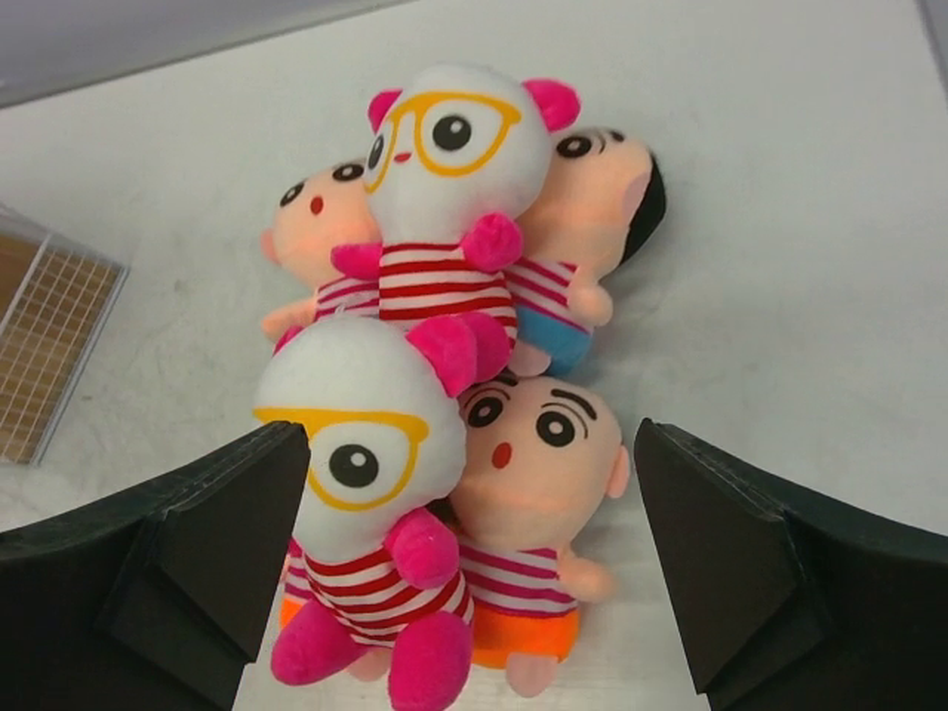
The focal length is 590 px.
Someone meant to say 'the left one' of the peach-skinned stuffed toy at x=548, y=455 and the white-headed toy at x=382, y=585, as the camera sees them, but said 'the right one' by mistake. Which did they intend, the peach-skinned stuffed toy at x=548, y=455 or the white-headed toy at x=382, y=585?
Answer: The white-headed toy
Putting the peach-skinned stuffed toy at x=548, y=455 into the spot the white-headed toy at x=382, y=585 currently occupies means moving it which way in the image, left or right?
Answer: Left
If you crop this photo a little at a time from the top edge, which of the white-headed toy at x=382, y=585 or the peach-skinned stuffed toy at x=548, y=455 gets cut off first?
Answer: The peach-skinned stuffed toy
